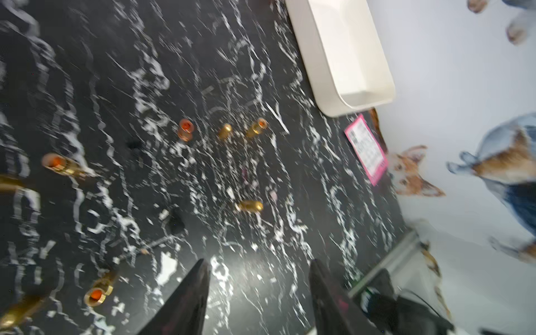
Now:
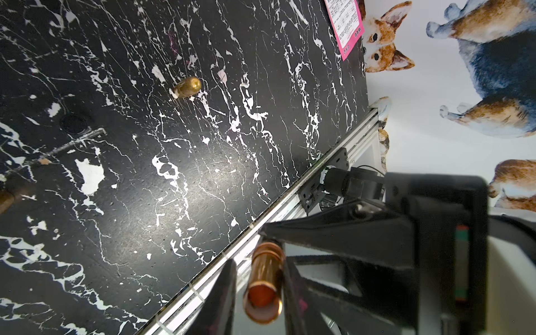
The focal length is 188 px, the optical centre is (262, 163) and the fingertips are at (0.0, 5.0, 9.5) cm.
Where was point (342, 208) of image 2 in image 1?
out of view
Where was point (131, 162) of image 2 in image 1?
[196, 259]
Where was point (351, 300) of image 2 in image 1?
out of view
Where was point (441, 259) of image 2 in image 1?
out of view
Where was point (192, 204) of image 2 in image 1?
[233, 311]
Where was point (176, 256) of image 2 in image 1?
out of view
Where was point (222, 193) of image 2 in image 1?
[261, 302]
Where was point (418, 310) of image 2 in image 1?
out of view
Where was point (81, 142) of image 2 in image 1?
[170, 239]
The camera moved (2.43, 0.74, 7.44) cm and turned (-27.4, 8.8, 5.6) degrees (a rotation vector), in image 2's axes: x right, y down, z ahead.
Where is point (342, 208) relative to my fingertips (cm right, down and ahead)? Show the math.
Match in image 1: out of view, so can't triangulate
Depth ≈ 13.0 cm
Right of the camera ≈ 5.6 cm
Down from the camera ≈ 2.9 cm
Offset = (right, down, depth) - fingertips = (5.6, 2.9, 13.0) - (0.0, 5.0, 9.5) = (5.6, -2.1, 3.5) cm
Would the fingertips close on that exact spot? no
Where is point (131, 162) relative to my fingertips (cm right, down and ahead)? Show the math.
Match in image 1: (196, 259)
Lens distortion: small
Without the rotation = (196, 259) rotated by (27.4, -8.8, -5.6) degrees = (177, 171)
Shift in x = 177 - 131 = 46 px
Pixels from centre = 177 - 262 = -85 px
Depth = (focal length · move right - pixels from centre · move ahead) / shift = (188 · 2.43 - (-85) · 7.44) / 46 = (456.84 - (-632.4)) / 46 = 1089.24 / 46 = 23.7 cm
Right of the camera = (x - centre x) · depth / focal length = (131 - 262) · 23.7 / 188 = -16.5 cm
Down from the camera = (y - centre y) · depth / focal length = (162 - 163) · 23.7 / 188 = -0.1 cm
Offset = (right, down, depth) - fingertips = (-16.5, -0.1, 23.7) - (0.0, 5.0, 9.5) = (-16.5, -5.1, 14.2) cm
Would the fingertips close on that exact spot? no
